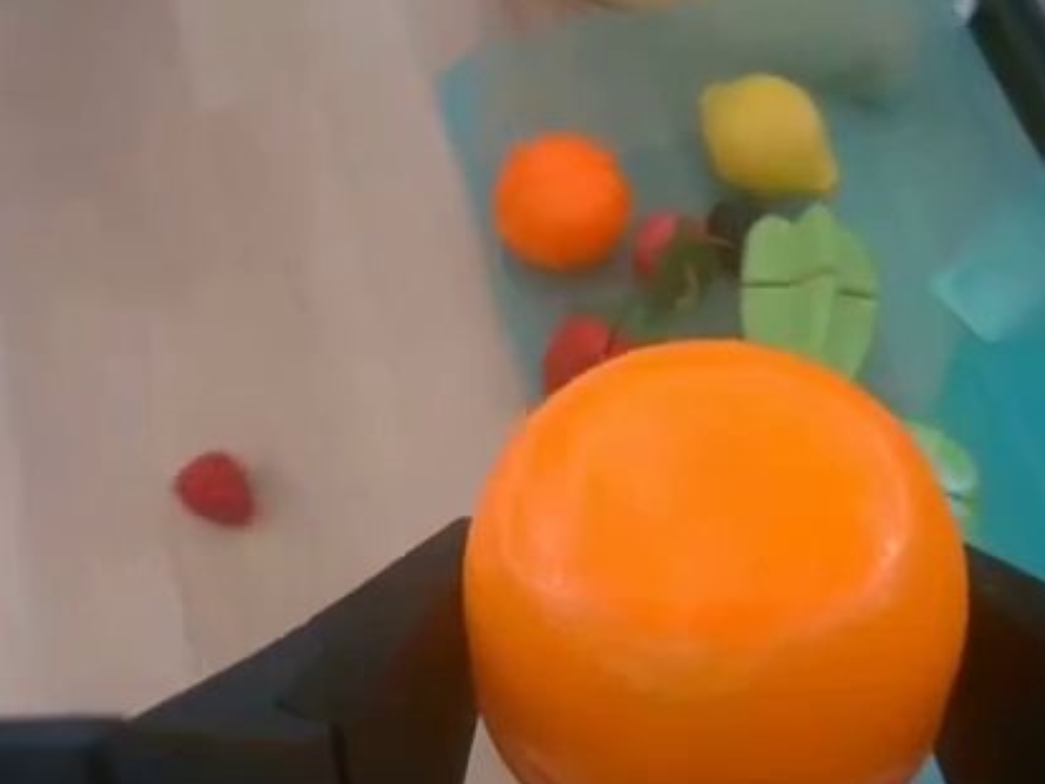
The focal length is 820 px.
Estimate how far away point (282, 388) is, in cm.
31.8
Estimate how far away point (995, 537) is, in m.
0.31
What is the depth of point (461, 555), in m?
0.10
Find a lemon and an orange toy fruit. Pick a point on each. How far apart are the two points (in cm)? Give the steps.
Lemon: at (762, 115), depth ≈ 31.0 cm
Orange toy fruit: at (717, 562), depth ≈ 7.7 cm
Offset in the image plane ≈ 14.4 cm
Depth offset = 31.0 - 7.7 = 23.3 cm
Distance = sqrt(offset in the image plane^2 + depth offset^2) = sqrt(14.4^2 + 23.3^2) = 27.4 cm
